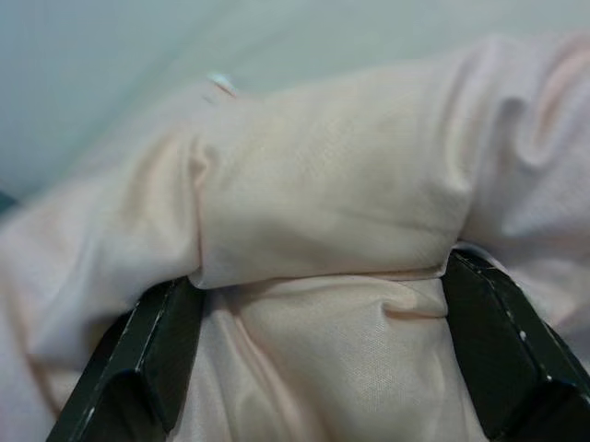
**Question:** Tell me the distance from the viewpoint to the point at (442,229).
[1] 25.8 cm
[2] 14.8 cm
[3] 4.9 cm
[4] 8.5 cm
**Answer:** [4]

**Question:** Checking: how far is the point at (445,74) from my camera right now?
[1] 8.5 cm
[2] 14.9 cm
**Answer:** [1]

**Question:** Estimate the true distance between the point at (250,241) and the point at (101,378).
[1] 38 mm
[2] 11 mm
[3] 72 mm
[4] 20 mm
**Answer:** [1]

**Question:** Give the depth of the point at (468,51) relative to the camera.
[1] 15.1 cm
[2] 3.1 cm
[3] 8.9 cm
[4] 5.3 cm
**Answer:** [3]

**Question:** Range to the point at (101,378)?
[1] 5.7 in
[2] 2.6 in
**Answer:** [2]

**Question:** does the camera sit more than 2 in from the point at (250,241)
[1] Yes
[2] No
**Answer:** [1]

